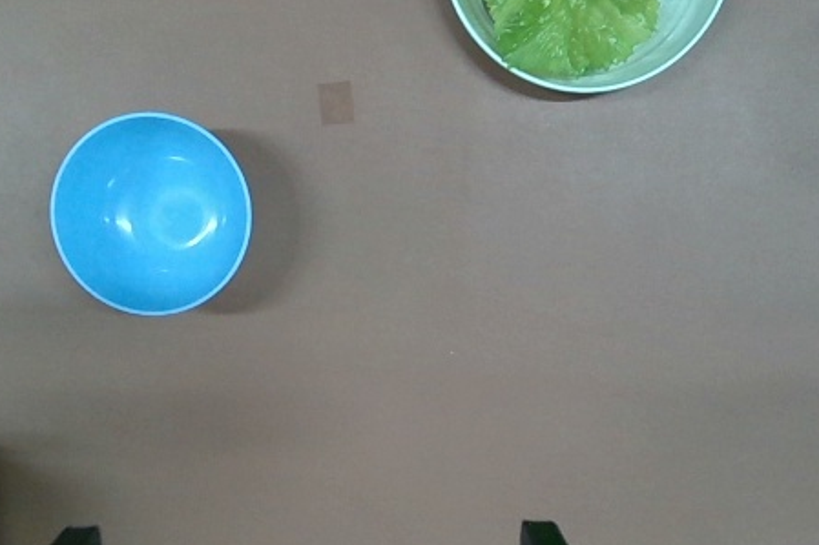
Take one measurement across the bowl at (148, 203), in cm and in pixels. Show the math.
Actual span ≈ 13.5 cm
Opposite edges: (151, 113), (151, 314)
Span in pixels = 314 - 113 = 201 px
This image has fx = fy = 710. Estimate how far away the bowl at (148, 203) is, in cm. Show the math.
Depth = focal length * actual span / span in pixels = 710 * 13.5 / 201 = 47.7 cm
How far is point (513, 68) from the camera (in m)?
0.48
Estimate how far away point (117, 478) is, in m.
0.54
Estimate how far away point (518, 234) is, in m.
0.52
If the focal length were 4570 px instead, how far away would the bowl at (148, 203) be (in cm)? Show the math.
Depth = focal length * actual span / span in pixels = 4570 * 13.5 / 201 = 306.9 cm
